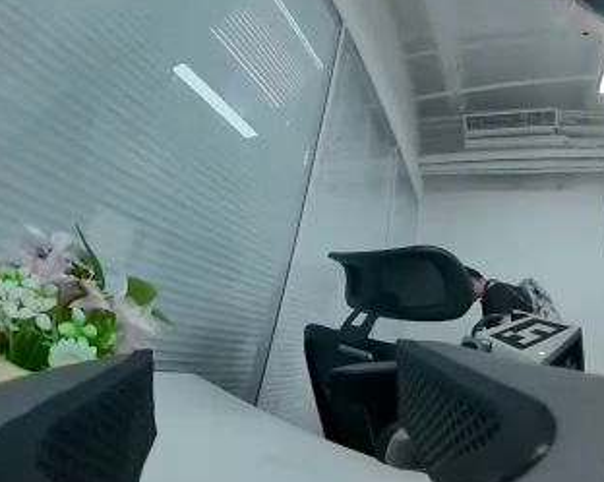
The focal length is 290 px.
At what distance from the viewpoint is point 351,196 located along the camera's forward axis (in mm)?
1303

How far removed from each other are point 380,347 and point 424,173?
2608 millimetres

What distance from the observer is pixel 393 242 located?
196.8cm

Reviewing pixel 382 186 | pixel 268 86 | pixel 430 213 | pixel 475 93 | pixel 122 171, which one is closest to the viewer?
pixel 122 171

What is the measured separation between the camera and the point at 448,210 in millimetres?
2674

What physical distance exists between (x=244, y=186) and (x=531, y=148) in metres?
2.603

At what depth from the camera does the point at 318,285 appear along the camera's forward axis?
108.1 centimetres

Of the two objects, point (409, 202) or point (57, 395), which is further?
point (409, 202)

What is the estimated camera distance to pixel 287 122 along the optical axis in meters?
0.866

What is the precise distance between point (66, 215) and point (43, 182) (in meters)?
0.066

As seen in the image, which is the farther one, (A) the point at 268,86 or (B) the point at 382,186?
(B) the point at 382,186

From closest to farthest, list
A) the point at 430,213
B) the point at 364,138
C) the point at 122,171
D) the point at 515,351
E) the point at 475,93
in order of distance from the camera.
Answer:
the point at 515,351 → the point at 122,171 → the point at 364,138 → the point at 475,93 → the point at 430,213

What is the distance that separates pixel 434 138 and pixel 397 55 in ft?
3.402

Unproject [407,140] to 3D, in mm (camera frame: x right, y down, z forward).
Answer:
(845, -775, 2168)

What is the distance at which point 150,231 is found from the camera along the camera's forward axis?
53.1 centimetres

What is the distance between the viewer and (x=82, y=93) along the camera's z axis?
37.1 centimetres

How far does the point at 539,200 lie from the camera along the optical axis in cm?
232.6

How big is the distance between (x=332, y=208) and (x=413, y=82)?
6.539 ft

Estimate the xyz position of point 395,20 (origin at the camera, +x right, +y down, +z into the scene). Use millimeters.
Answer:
(780, -1697, 1866)

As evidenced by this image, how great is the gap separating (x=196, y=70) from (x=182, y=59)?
0.140ft

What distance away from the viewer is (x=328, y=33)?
1.047 metres

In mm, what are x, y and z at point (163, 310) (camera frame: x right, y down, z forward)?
(-288, 154, 579)

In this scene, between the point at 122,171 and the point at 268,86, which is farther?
the point at 268,86
